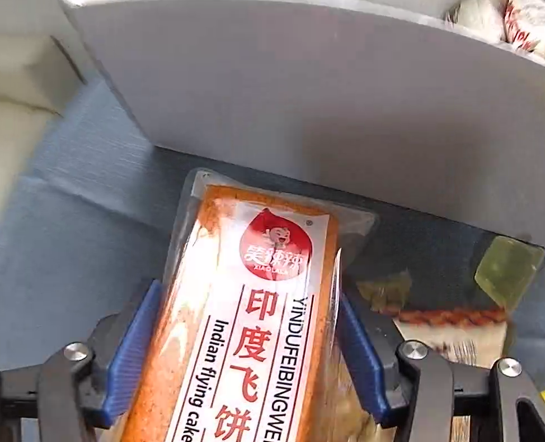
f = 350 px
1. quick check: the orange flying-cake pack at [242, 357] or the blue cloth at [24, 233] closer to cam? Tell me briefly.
The orange flying-cake pack is closer to the camera.
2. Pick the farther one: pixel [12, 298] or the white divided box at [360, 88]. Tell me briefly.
The more distant is pixel [12, 298].
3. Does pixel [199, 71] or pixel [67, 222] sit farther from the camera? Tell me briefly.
Pixel [67, 222] lies farther out.
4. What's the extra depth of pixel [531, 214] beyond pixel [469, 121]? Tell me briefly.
I'd say 3cm.
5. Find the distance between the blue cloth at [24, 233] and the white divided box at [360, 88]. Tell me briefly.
That's roughly 24cm.
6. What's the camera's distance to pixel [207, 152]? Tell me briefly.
Depth: 21cm.
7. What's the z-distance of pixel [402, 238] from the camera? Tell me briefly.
18cm from the camera.
